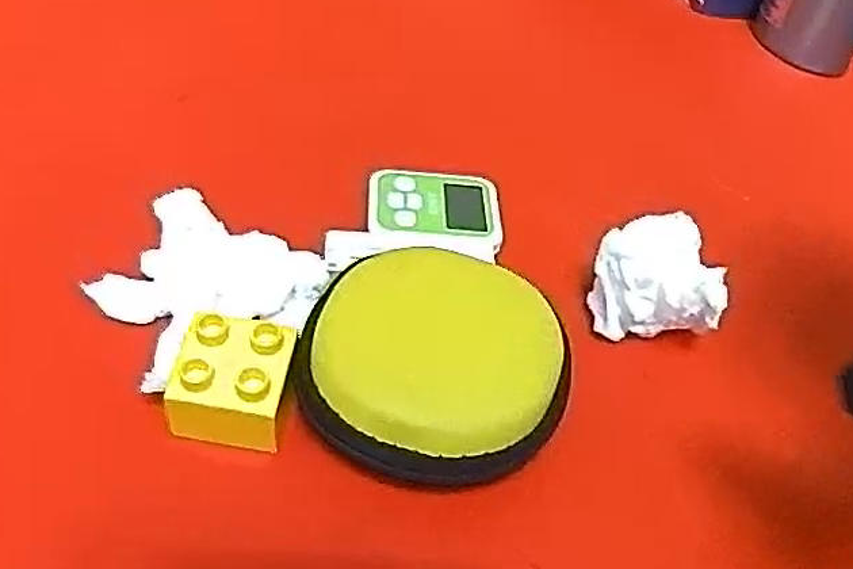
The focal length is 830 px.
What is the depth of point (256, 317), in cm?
24.1
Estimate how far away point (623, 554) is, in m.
0.228
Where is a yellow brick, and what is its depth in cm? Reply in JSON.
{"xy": [228, 375], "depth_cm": 21.5}
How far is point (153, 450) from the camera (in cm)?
21.7
